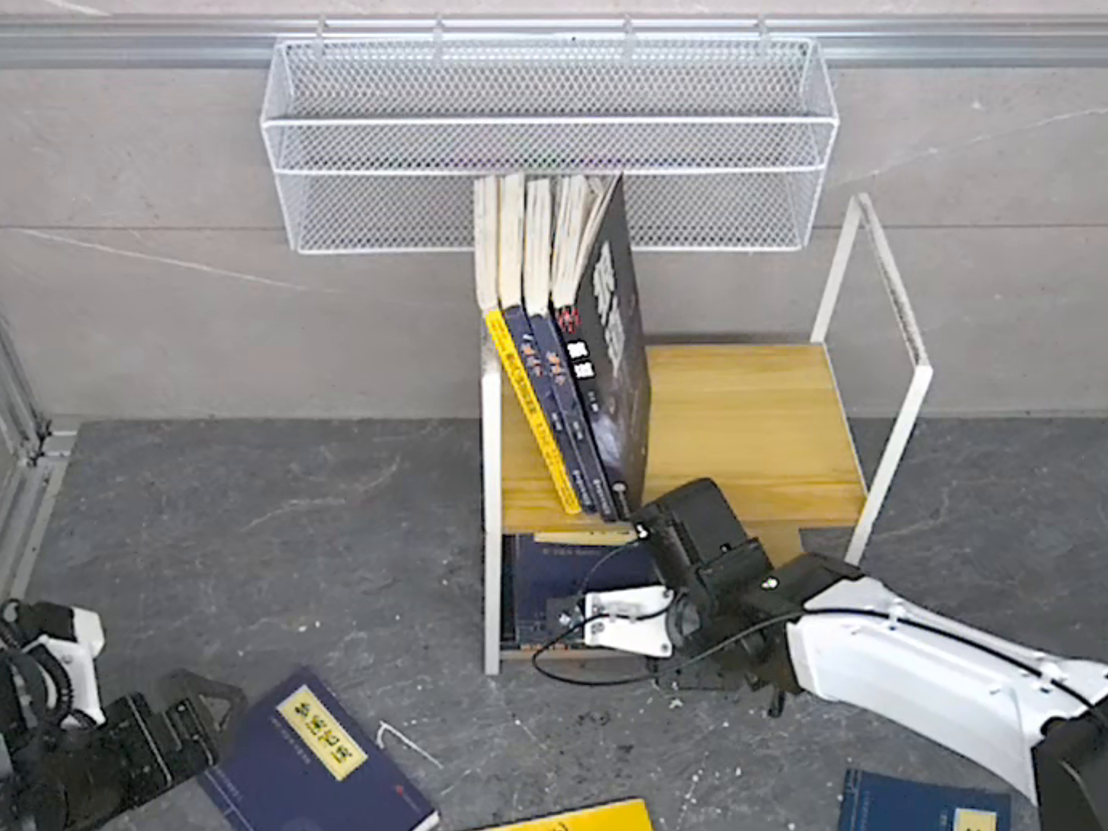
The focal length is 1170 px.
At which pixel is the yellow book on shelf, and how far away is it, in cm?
(486, 199), 80.2 cm
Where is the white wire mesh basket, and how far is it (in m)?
(367, 127), 0.989 m
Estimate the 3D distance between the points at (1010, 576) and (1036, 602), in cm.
3.3
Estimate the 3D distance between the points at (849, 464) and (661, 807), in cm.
31.5
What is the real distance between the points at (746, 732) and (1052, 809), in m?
0.480
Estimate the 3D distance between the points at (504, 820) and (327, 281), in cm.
52.7
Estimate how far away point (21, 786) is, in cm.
62.5
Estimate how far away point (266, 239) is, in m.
0.949
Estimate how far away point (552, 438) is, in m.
0.820
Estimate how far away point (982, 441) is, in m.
1.235
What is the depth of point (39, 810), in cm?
61.0
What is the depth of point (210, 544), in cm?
114.0
